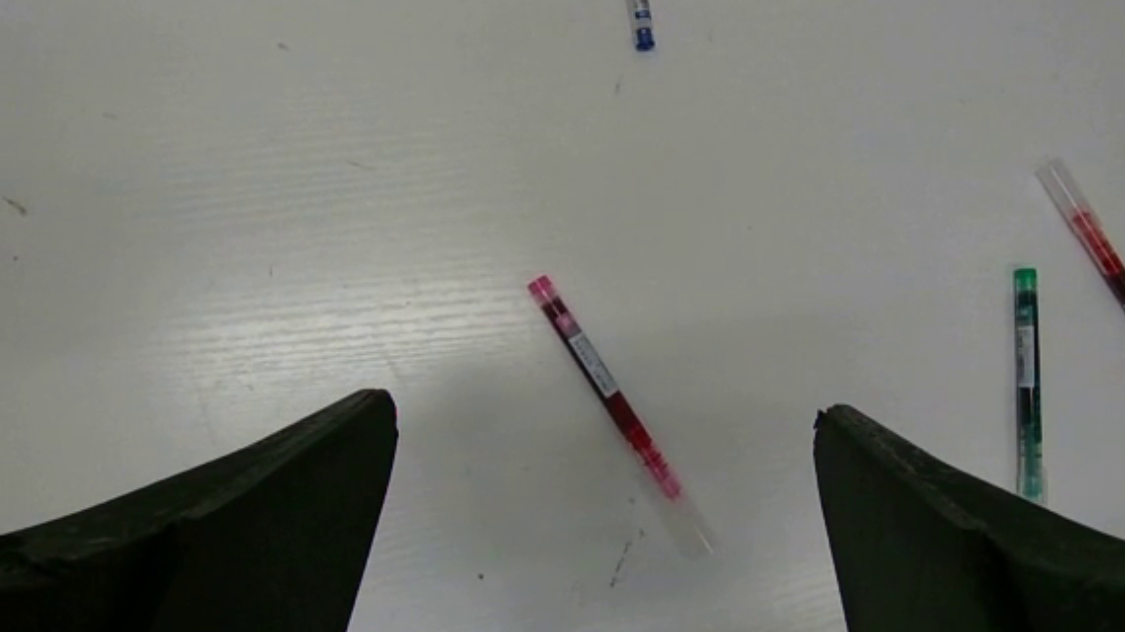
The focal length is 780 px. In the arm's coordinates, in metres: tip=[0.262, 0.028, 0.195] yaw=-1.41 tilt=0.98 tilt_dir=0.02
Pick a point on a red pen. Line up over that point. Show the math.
Red pen: at (681, 518)
Spot straight below the gripper: (528, 405)
Gap right in the image ≈ 0.068 m
Gap up in the image ≈ -0.050 m
Image right, in the arm's axes = (cos(yaw), sin(yaw)) = (cos(-1.41), sin(-1.41)) = (0.160, -0.987)
Image up, in the arm's axes = (-sin(yaw), cos(yaw)) = (0.987, 0.160)
Move = gap right × image right + gap up × image up = 0.068 × (0.160, -0.987) + (-0.050) × (0.987, 0.160) = (-0.038, -0.075) m
Target = tip + move = (0.262, 0.028) + (-0.038, -0.075) = (0.224, -0.047) m
Distance to move = √((-0.038)² + (-0.075)²) = 0.084 m
Lined up before the move (within 0.02 m)? 0.084 ≥ 0.02, so no
